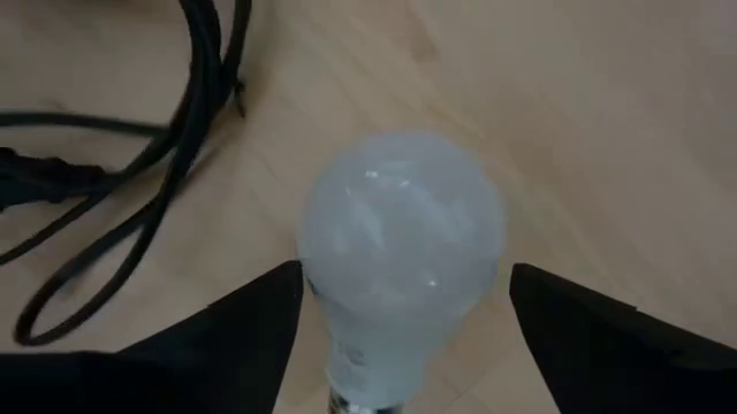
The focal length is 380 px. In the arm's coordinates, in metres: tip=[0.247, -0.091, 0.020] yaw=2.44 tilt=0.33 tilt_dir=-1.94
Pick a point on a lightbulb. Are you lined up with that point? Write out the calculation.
Lightbulb: at (396, 259)
Where the gripper would land: (408, 272)
Offset right in the picture ≈ -0.003 m
Offset up in the picture ≈ 0.004 m
Picture right, in the arm's axes = (cos(yaw), sin(yaw)) = (cos(2.44), sin(2.44)) = (-0.764, 0.645)
Picture up, in the arm's axes = (-sin(yaw), cos(yaw)) = (-0.645, -0.764)
Move = offset right · picture right + offset up · picture up = -0.003 · (-0.764, 0.645) + 0.004 · (-0.645, -0.764) = (0.000, -0.005) m
Goal = tip + move = (0.247, -0.091) + (0.000, -0.005) = (0.247, -0.096) m
Length of the move = √(0.000² + (-0.005)²) = 0.005 m
Lined up (within 0.02 m)? 0.005 < 0.02, so yes
